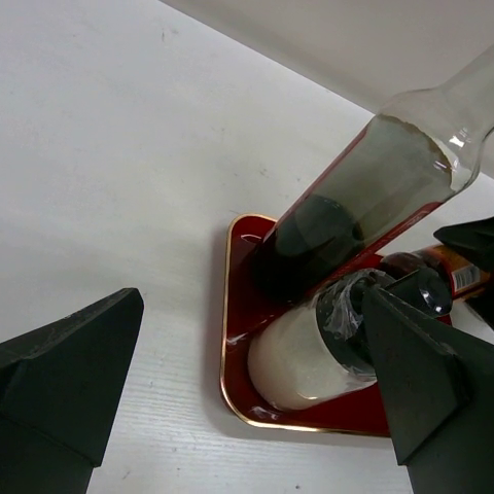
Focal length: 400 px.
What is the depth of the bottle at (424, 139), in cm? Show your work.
Real size ≈ 6.1 cm
Endpoints: (387, 103), (469, 184)
Apparent size = √((469 − 387)² + (184 − 103)²) = 115 px
Depth = focal length × real size ÷ apparent size = 400 × 6.1 ÷ 115 = 21.2 cm
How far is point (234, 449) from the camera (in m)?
0.256
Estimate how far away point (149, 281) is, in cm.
28.6
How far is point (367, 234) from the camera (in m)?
0.243
